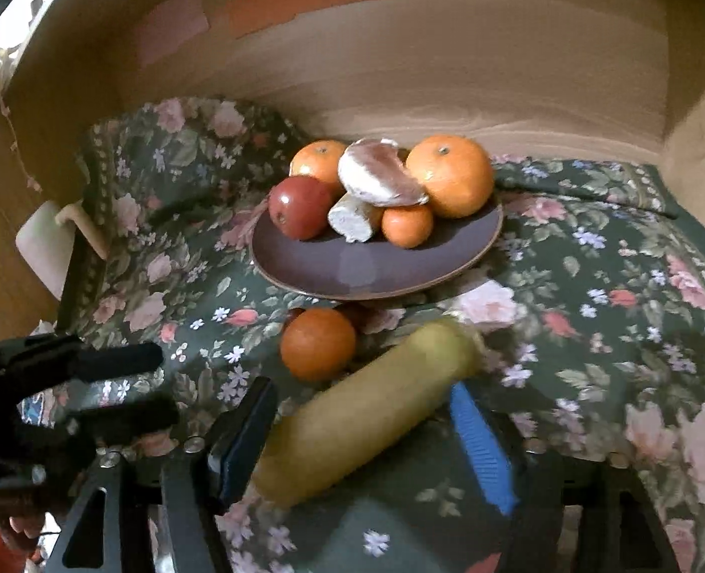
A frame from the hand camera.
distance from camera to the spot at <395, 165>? Approximately 8.2 in.
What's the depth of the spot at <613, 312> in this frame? Approximately 5.5 in.
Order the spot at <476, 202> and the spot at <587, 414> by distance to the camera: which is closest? The spot at <587, 414>.
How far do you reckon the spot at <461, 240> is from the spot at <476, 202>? Approximately 1.1 in.
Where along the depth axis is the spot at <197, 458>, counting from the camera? Approximately 2.6 in.
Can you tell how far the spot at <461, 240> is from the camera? Approximately 7.9 in.
